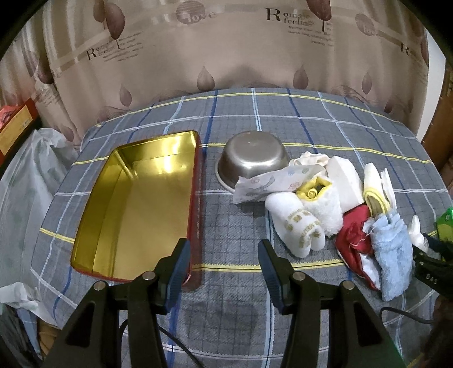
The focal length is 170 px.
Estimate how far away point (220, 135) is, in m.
0.335
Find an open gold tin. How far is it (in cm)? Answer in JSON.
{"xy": [136, 204], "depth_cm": 25.6}
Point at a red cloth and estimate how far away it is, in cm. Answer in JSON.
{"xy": [353, 231], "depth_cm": 15.0}
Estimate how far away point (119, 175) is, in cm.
29.7
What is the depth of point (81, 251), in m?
0.178
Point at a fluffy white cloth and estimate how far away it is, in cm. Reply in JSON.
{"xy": [325, 209], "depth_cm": 17.0}
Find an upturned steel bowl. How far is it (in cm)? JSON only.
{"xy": [251, 161], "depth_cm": 23.0}
